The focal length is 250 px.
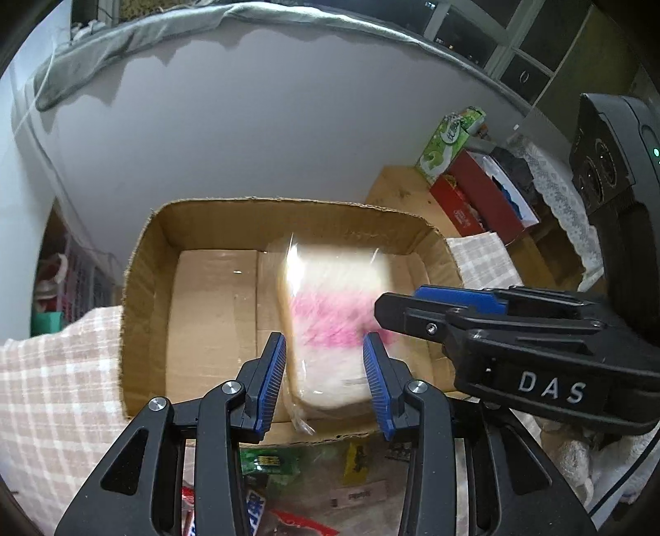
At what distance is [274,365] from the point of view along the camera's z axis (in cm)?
9.3

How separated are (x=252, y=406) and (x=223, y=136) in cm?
56.1

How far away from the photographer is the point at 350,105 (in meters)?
0.510

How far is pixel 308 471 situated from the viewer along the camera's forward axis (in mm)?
158

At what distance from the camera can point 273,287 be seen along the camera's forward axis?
0.223 meters

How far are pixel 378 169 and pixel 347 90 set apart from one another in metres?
0.332

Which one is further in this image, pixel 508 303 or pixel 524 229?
pixel 524 229

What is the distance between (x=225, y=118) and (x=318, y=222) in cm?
40.7

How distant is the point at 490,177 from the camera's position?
638 millimetres

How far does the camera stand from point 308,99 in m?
0.465

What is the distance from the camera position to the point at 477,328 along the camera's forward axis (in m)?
0.069

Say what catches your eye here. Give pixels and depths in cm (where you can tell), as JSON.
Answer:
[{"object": "checked cloth", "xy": [53, 387]}, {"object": "green tissue box", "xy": [450, 140], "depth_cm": 64.1}, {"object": "red box", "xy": [482, 198], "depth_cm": 61.9}, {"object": "open cardboard box", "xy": [288, 220], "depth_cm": 21.0}]

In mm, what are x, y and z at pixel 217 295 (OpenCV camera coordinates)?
(-93, 18, 204)

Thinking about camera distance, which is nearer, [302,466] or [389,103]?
[302,466]

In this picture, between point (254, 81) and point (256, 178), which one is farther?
point (256, 178)

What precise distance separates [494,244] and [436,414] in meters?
0.374

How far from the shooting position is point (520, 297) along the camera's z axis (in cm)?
11.1

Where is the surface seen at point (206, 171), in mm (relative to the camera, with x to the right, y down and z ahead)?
(-288, -248, 528)
